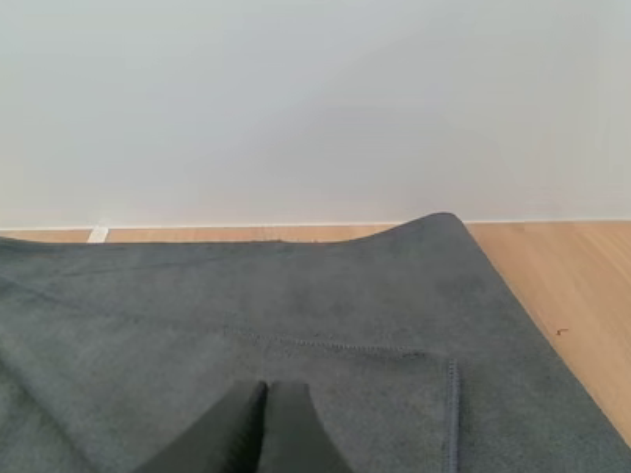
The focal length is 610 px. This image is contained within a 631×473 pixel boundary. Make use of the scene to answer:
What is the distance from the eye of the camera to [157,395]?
1.034ft

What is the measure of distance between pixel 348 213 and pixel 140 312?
0.618ft

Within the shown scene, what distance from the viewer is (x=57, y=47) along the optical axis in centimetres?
42.8

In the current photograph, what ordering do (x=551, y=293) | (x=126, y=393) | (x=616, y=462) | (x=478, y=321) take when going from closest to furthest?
(x=616, y=462) → (x=126, y=393) → (x=478, y=321) → (x=551, y=293)

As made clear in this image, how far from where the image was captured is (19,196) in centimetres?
48.1

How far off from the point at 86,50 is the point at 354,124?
0.641ft

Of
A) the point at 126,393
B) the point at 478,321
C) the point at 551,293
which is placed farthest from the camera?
the point at 551,293

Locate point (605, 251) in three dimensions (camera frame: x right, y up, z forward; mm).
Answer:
(221, -11, 456)

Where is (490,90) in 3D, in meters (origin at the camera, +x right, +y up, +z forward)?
(0.129, 0.108, 0.448)

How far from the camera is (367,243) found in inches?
17.93

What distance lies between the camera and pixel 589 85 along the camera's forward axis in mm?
447

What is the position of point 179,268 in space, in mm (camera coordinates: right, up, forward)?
(-95, -23, 430)

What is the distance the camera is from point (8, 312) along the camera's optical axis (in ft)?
1.250

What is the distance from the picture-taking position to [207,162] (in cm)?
47.1

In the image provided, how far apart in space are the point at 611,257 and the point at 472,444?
236 mm

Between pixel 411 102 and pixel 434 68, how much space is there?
3.0 centimetres

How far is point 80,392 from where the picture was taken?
318 millimetres

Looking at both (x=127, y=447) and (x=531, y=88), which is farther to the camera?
(x=531, y=88)

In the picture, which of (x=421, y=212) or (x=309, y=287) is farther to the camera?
(x=421, y=212)

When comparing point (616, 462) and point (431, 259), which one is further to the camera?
point (431, 259)

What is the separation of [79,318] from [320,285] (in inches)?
6.02

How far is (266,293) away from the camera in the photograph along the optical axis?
0.399 metres

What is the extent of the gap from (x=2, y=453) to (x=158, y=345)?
96 millimetres
